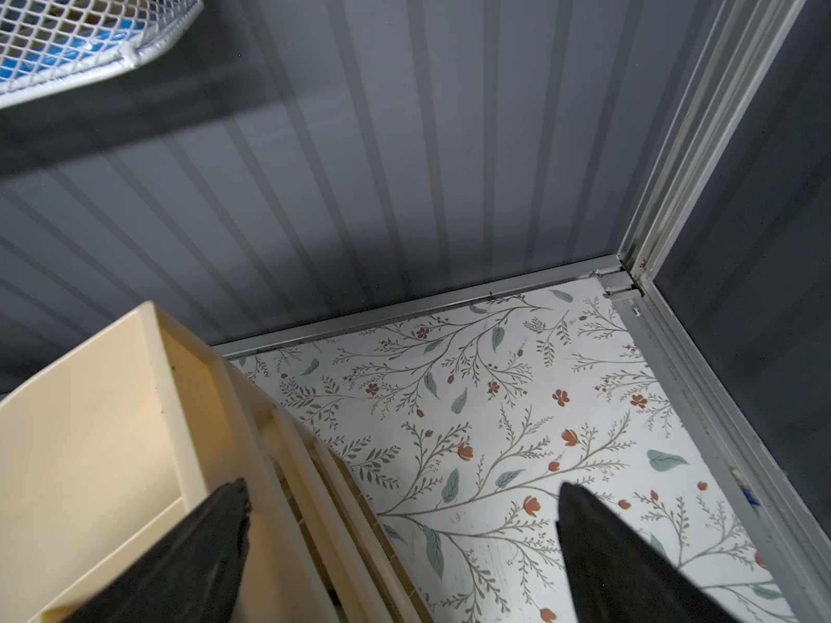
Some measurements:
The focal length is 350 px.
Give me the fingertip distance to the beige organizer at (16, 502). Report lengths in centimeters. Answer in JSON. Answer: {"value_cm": 20.3}
